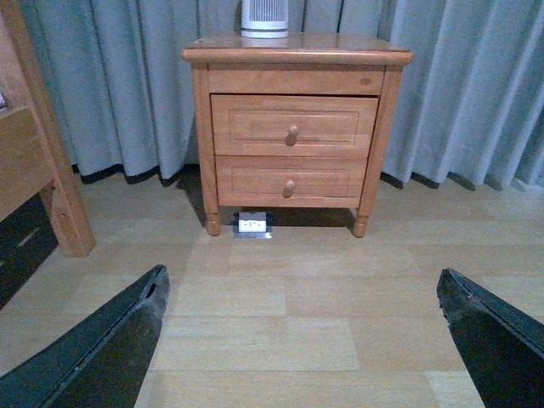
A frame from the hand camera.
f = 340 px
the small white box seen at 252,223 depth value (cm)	95.4
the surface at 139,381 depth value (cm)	8.6
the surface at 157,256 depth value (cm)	89.6
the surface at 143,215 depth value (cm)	106.0
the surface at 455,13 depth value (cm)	90.0
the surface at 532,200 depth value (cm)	116.7
